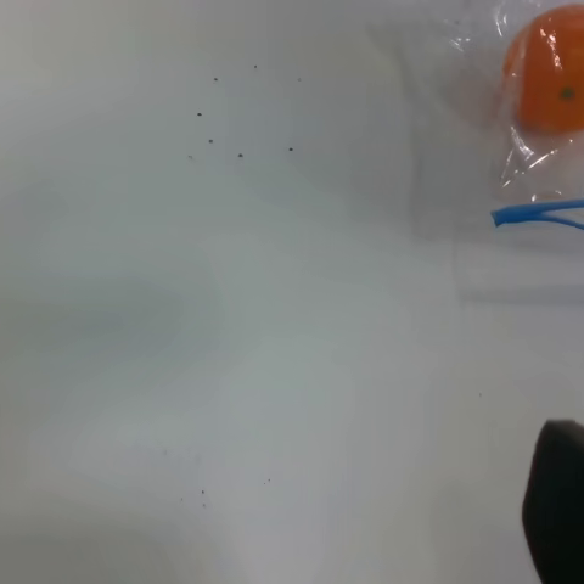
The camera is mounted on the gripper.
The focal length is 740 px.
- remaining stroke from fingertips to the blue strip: 13.9 in.
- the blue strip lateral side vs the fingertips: Right.
